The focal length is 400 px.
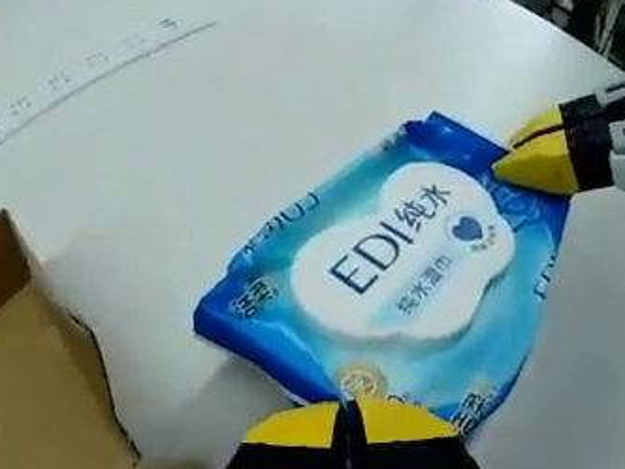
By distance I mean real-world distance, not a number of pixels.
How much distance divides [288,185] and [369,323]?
0.409 feet

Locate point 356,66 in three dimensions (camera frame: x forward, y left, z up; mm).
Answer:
(324, -37, 146)

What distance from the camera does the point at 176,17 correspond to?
0.35m

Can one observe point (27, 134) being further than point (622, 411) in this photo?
Yes

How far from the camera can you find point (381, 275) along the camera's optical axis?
15.4 centimetres

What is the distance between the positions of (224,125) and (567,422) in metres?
0.29

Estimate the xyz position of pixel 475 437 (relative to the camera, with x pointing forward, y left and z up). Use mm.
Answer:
(167, -78, -102)

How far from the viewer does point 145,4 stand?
0.37 metres

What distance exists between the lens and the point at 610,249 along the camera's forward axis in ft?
0.79

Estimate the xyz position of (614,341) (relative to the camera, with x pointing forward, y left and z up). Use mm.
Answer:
(198, -195, -73)

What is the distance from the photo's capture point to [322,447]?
0.276ft

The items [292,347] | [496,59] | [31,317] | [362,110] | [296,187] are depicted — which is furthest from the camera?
[496,59]

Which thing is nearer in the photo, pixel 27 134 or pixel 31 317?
pixel 31 317

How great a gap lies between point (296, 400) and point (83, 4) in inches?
19.92

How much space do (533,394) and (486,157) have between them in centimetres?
13.3

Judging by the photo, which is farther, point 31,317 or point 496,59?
point 496,59

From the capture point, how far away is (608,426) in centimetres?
16.7

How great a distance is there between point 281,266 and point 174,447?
0.324 feet

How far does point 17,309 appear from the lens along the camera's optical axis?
0.17 metres

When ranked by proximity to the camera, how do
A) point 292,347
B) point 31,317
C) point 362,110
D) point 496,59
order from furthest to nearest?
point 496,59 → point 362,110 → point 31,317 → point 292,347

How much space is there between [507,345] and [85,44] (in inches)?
16.86

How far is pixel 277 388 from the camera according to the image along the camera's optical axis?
0.18 m

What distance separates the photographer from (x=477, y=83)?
0.33 m
